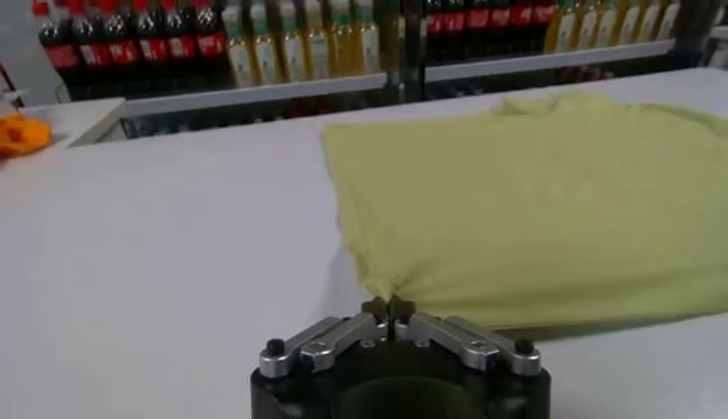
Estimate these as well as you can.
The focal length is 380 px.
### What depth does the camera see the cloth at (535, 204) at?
roughly 13.8 inches

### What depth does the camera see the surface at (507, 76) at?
roughly 53.4 inches

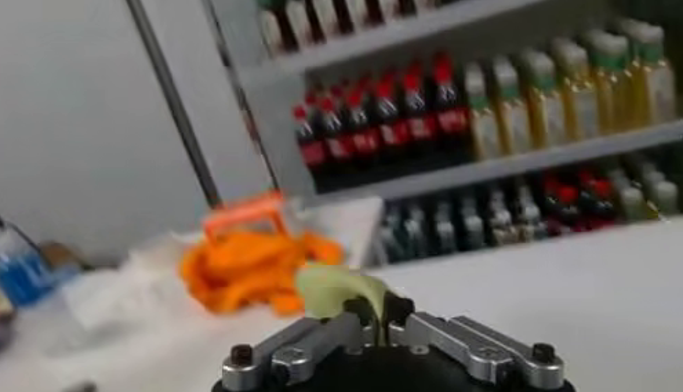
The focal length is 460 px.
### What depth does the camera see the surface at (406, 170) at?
roughly 44.3 inches

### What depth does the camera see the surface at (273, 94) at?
roughly 47.5 inches

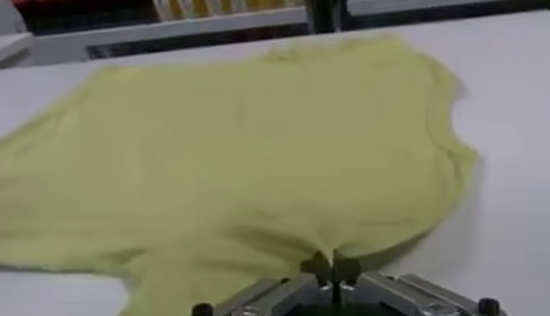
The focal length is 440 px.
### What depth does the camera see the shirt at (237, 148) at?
roughly 17.0 inches

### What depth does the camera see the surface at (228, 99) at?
roughly 20.9 inches

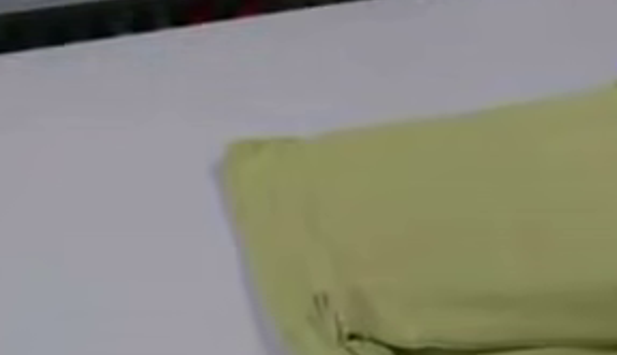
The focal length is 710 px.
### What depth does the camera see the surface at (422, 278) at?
roughly 12.1 inches

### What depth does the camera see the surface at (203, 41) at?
roughly 24.0 inches

